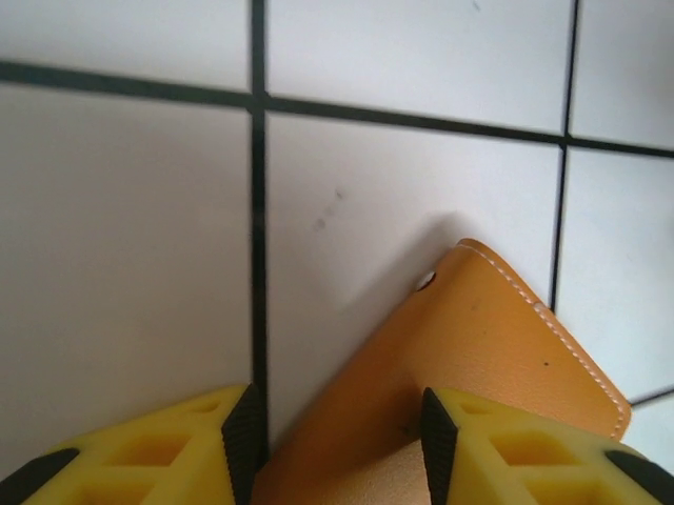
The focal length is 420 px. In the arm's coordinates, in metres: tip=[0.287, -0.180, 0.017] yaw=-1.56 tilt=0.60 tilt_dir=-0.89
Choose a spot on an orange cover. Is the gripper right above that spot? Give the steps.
Orange cover: pixel (476, 334)
Where the gripper would land: (338, 403)
Error right in the picture ≈ 0.035 m
Error up in the picture ≈ 0.014 m
Picture right, in the arm's axes = (cos(yaw), sin(yaw)) = (cos(-1.56), sin(-1.56)) = (0.011, -1.000)
Picture up, in the arm's axes = (-sin(yaw), cos(yaw)) = (1.000, 0.011)
Move = error right × picture right + error up × picture up = 0.035 × (0.011, -1.000) + 0.014 × (1.000, 0.011) = (0.014, -0.035) m
Goal = tip + move = (0.287, -0.180) + (0.014, -0.035) = (0.301, -0.215) m
Distance to move = √(0.014² + (-0.035)²) = 0.038 m
Lined up (within 0.02 m)? 0.038 ≥ 0.02, so no
